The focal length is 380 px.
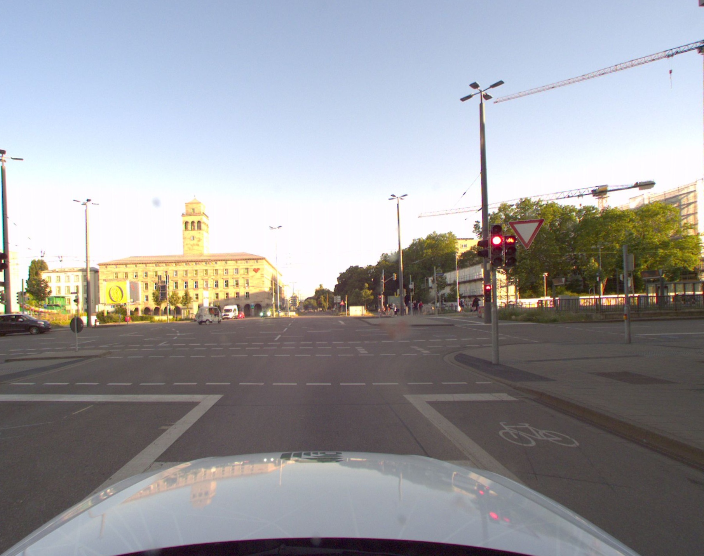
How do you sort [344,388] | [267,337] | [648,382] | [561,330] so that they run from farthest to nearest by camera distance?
[561,330]
[267,337]
[648,382]
[344,388]

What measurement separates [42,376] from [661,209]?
86161mm

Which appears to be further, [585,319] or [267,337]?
[585,319]

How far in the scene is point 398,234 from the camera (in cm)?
4770

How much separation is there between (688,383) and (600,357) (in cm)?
337

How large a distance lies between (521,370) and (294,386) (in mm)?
5407

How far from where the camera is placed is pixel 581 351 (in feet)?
40.7

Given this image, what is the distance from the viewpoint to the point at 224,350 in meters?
13.2

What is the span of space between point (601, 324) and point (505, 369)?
57.4 ft

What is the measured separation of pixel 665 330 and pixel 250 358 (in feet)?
63.7

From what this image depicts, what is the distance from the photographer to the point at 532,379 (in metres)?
8.06

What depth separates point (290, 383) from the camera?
24.6 ft

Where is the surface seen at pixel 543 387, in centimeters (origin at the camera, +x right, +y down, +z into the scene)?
(330, 193, 698)

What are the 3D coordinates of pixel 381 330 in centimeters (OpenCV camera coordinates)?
(155, 304, 2195)

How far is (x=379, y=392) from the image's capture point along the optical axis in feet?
22.4

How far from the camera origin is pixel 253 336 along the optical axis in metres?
19.1

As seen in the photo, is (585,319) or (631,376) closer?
(631,376)

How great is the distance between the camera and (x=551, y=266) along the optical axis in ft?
263

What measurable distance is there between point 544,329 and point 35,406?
70.1 feet

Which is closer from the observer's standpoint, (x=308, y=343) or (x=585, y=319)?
(x=308, y=343)

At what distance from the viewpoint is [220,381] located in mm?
7659

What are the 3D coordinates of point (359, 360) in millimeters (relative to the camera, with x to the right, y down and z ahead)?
(136, 2404, 11010)

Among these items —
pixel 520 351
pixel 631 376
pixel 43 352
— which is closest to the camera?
pixel 631 376
